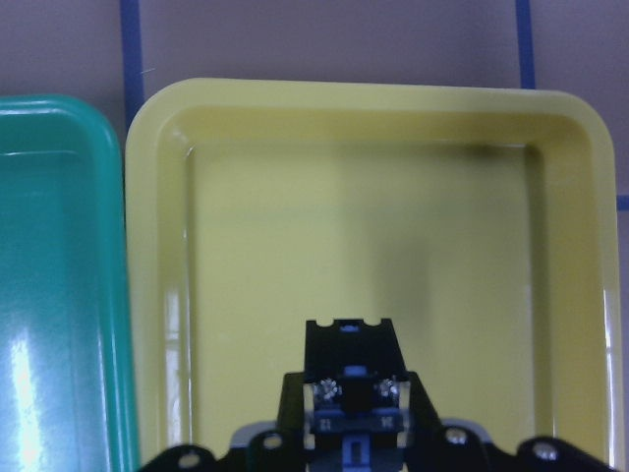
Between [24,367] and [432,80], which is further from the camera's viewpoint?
[432,80]

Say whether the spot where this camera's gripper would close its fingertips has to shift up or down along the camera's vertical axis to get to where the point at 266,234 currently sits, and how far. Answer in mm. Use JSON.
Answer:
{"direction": "up", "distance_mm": 58}

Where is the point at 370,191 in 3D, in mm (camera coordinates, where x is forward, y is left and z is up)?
(259, -30, 25)

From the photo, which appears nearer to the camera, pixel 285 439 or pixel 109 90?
pixel 285 439

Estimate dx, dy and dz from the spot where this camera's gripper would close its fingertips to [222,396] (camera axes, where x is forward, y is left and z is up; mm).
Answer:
(84, 62, -28)

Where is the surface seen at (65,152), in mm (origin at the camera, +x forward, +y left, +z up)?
(228, 126, 42)

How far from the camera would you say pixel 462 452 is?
0.106 metres

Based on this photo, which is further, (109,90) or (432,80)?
(432,80)

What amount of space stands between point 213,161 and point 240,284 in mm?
67

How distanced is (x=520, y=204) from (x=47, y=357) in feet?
0.895

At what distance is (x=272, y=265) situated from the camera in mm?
249

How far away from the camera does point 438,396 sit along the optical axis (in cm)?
26.4

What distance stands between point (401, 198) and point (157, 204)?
13.2 cm

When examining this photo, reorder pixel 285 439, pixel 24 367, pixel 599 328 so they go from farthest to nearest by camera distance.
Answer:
pixel 599 328 > pixel 24 367 > pixel 285 439

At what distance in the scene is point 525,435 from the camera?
0.893 ft

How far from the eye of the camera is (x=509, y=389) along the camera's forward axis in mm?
271

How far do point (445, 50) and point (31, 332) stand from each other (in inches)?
10.75

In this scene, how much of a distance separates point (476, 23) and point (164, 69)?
0.184 m

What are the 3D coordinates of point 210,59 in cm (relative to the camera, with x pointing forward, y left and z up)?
(24.8, 5.7, 9.6)

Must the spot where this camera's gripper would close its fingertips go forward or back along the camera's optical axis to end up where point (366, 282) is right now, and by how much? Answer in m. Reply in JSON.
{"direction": "forward", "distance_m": 0.097}

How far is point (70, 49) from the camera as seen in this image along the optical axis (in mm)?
236

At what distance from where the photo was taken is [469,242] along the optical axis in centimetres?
26.9

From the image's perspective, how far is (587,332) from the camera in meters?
0.255

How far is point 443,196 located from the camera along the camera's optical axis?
267 mm

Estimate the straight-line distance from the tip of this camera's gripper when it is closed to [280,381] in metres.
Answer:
0.097

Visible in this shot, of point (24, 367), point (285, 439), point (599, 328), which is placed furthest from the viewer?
point (599, 328)
